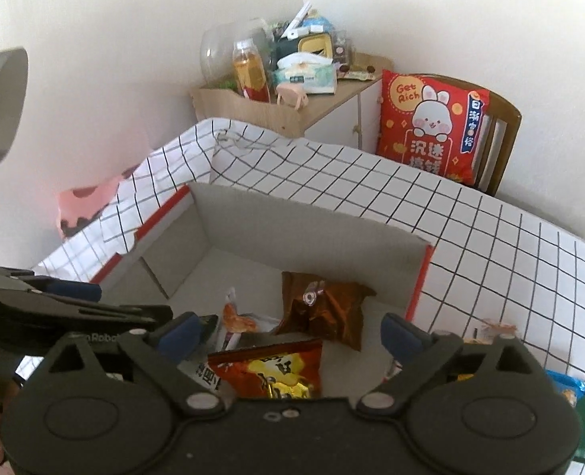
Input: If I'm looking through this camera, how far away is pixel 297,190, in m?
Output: 0.467 metres
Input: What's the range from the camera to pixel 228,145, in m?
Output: 0.550 metres
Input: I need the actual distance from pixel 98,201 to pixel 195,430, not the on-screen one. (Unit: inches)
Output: 24.9 inches
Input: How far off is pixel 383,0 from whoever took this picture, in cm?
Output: 72.5 centimetres
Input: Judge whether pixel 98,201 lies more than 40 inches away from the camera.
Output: no
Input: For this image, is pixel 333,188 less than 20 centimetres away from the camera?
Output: no
